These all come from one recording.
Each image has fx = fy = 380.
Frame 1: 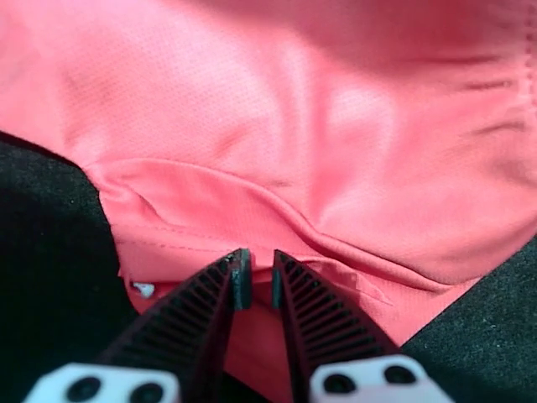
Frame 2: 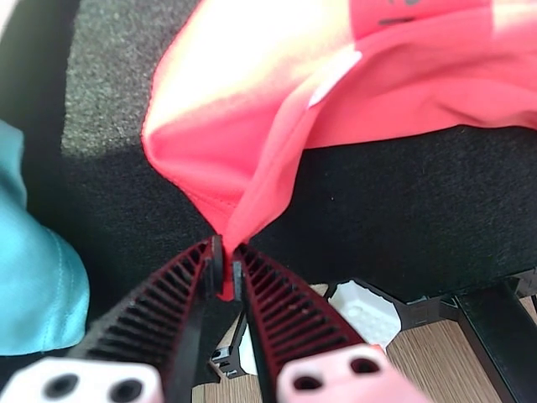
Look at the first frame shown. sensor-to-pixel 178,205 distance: 14.5 cm
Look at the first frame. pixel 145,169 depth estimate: 14.3 cm
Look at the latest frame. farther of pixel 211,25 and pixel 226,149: pixel 226,149
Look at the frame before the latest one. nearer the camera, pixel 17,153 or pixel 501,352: pixel 17,153
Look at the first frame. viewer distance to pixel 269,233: 14.6 cm
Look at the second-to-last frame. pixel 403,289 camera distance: 15.3 cm
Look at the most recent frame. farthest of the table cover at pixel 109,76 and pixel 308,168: pixel 308,168
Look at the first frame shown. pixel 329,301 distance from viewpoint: 10.2 cm
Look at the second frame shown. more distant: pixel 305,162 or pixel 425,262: pixel 425,262
